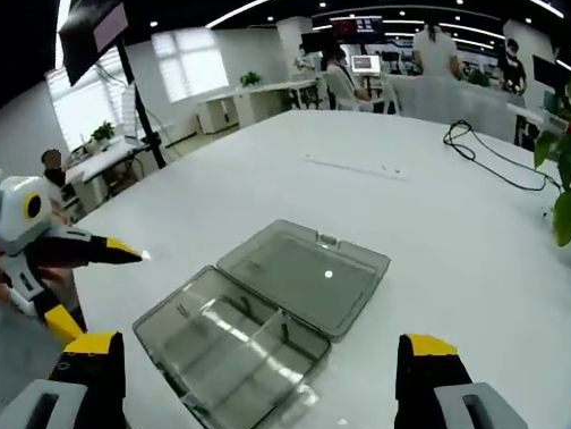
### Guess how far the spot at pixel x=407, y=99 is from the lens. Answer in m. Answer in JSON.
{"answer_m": 1.43}

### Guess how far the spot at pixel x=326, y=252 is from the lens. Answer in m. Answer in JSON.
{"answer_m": 0.27}

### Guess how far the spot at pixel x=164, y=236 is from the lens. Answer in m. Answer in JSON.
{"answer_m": 0.40}

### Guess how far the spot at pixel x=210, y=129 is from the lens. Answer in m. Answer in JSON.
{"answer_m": 4.37}

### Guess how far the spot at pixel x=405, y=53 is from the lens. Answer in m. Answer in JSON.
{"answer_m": 3.62}

